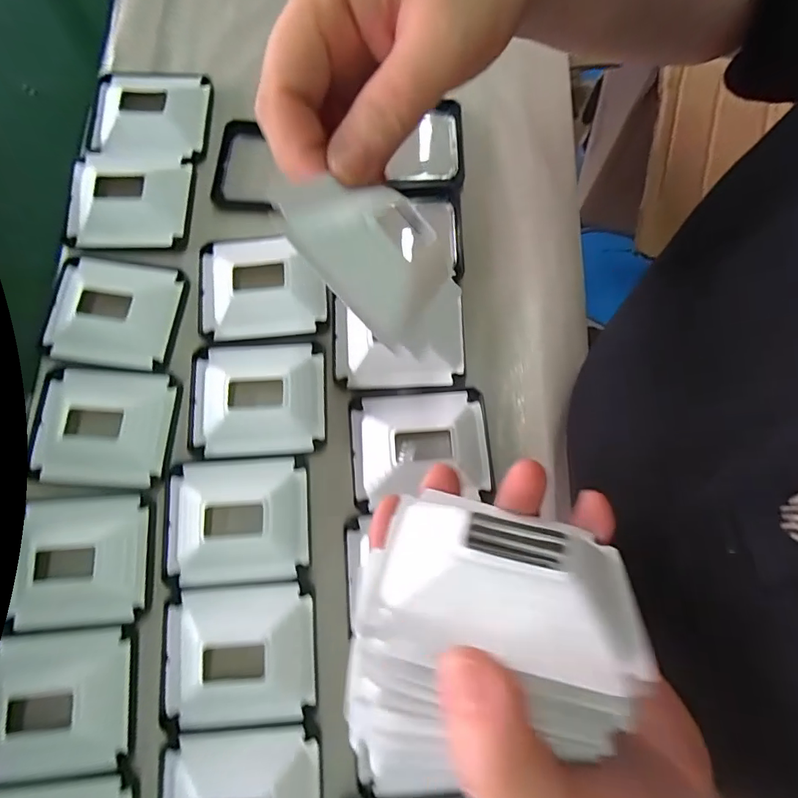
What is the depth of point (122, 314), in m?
0.284
